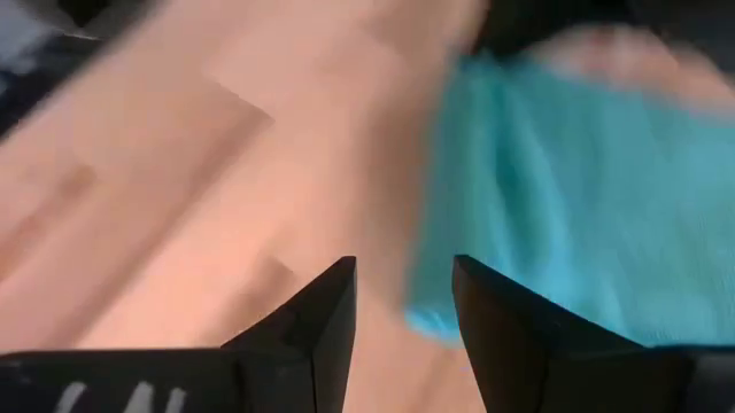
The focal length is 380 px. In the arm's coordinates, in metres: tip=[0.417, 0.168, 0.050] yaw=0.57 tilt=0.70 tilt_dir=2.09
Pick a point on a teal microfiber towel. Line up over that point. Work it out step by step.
Teal microfiber towel: pixel (580, 191)
Where the gripper would land: (390, 294)
Offset right in the image ≈ 0.093 m
Offset up in the image ≈ 0.049 m
Image right, in the arm's axes = (cos(yaw), sin(yaw)) = (cos(0.57), sin(0.57)) = (0.842, 0.540)
Image up, in the arm's axes = (-sin(yaw), cos(yaw)) = (-0.540, 0.842)
Move = offset right × image right + offset up × image up = 0.093 × (0.842, 0.540) + 0.049 × (-0.540, 0.842) = (0.052, 0.091) m
Goal = tip + move = (0.417, 0.168) + (0.052, 0.091) = (0.469, 0.259) m
Distance to move = √(0.052² + 0.091²) = 0.105 m
Lined up before moving (within 0.02 m)? 0.105 ≥ 0.02, so no
